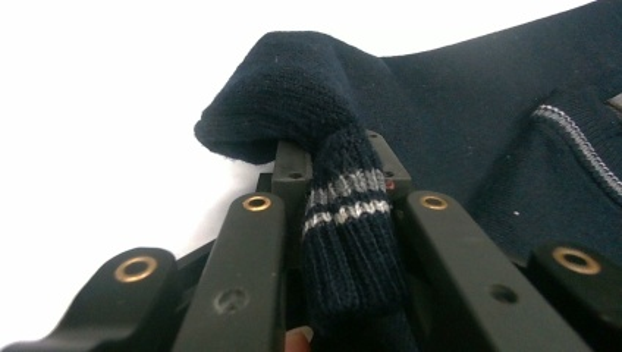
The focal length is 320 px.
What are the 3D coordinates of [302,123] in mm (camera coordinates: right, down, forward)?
(-3, -17, 103)

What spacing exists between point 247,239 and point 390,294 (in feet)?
0.116

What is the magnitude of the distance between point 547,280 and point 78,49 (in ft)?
0.735

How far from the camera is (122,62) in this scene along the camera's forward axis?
17.2 cm

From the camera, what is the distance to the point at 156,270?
0.198ft

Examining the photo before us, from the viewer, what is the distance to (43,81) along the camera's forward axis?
15.8cm

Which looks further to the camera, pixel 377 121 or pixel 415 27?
pixel 415 27

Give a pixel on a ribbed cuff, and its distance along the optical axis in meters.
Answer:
[345,213], 0.081 meters

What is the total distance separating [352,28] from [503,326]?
0.205 meters

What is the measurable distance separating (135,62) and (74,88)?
3.3 centimetres

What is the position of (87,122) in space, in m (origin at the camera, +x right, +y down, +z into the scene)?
(-0.106, -0.026, 0.150)

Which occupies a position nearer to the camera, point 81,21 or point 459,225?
point 459,225

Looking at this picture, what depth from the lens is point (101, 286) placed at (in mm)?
56

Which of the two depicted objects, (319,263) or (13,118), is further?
(13,118)

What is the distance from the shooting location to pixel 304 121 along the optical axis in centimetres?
10.3

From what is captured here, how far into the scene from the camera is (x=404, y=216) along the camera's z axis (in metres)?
0.079

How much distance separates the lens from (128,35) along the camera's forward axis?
0.597 feet

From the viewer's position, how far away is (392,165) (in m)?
0.095
